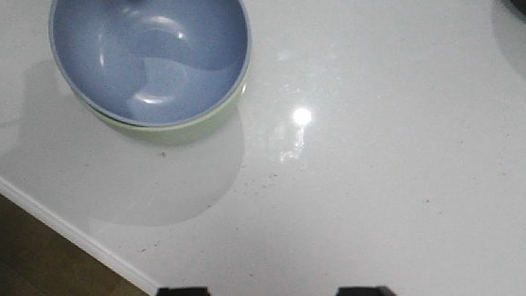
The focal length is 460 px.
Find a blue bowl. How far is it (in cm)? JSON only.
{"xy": [155, 55], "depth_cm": 38.2}
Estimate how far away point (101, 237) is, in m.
0.339
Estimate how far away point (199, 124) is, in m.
0.323
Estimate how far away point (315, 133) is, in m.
0.376
